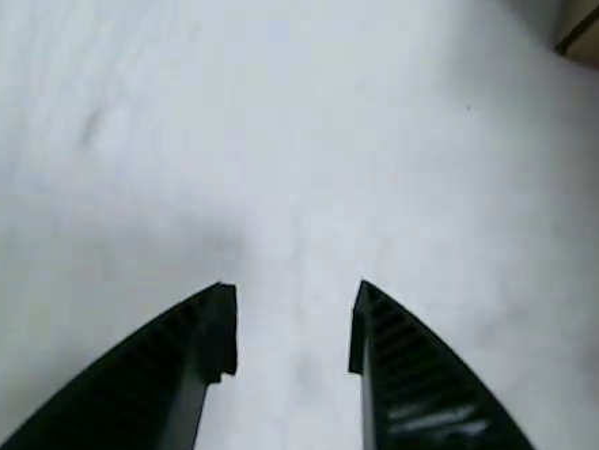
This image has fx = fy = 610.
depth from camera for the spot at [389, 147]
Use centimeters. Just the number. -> 18.1
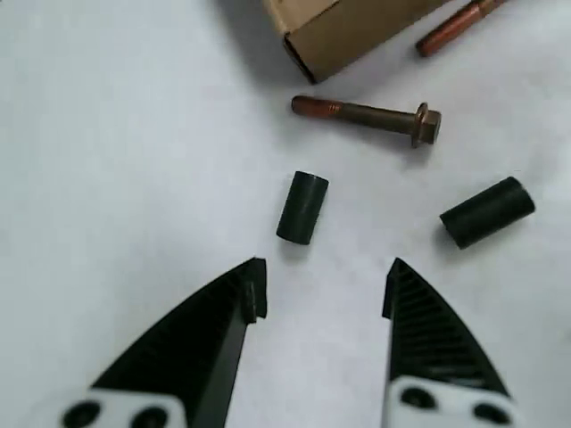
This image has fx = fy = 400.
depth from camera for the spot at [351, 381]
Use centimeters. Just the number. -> 19.6
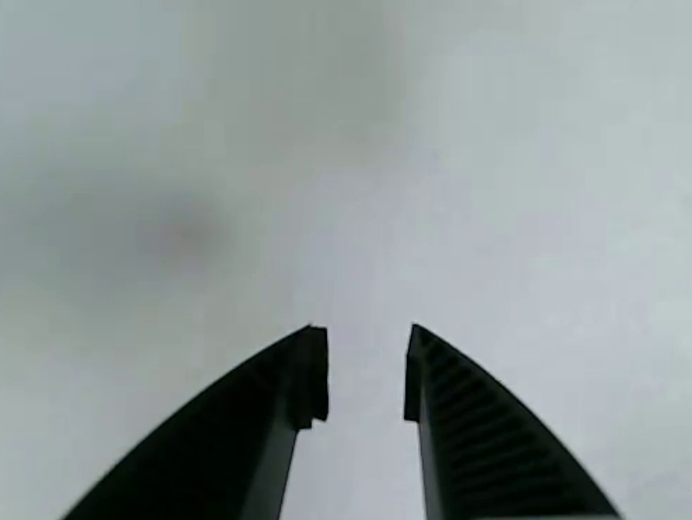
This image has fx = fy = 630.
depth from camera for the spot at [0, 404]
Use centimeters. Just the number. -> 17.6
